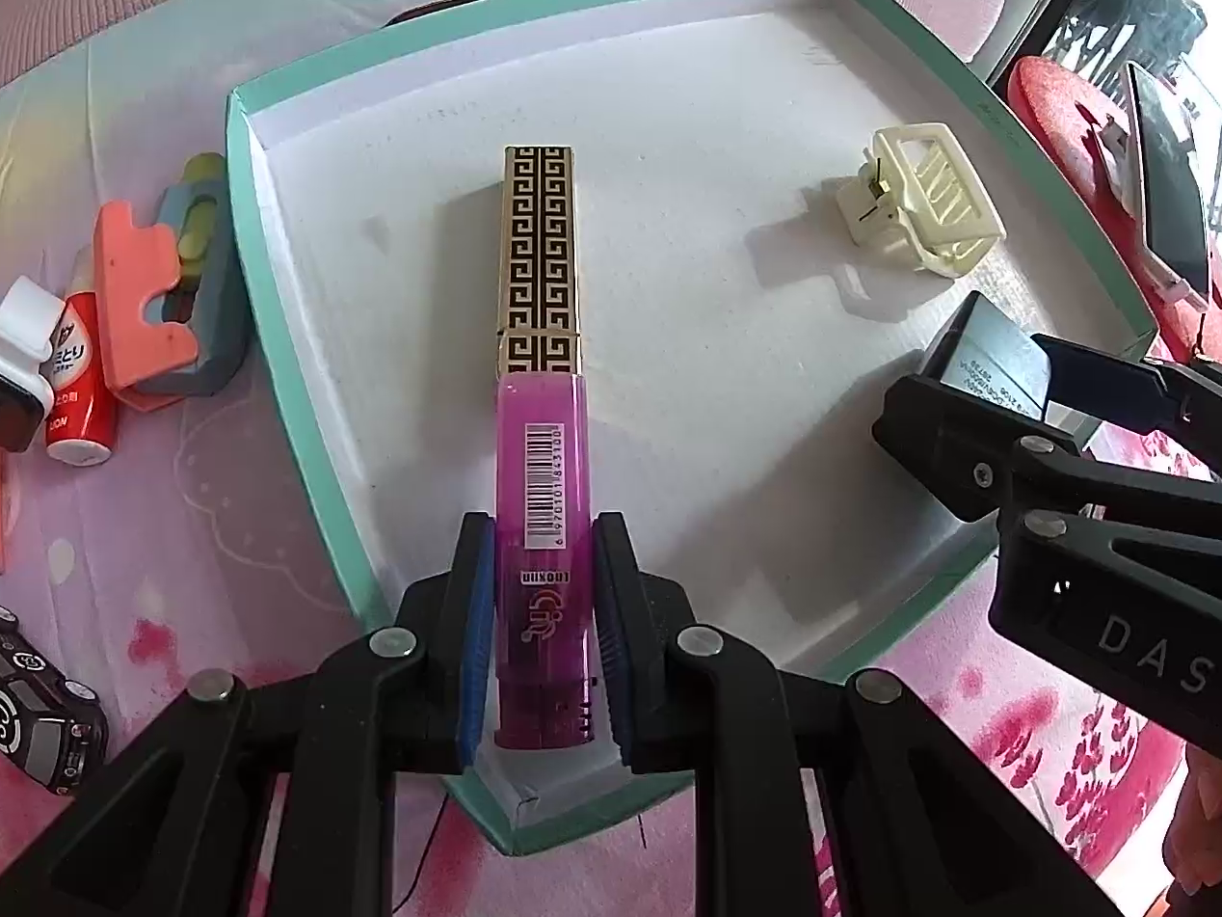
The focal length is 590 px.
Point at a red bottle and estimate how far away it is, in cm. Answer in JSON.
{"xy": [81, 428], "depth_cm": 13.4}
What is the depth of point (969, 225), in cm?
14.7
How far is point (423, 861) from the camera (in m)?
0.11
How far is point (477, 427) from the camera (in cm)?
15.1
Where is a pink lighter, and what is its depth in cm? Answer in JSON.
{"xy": [541, 397], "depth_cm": 13.1}
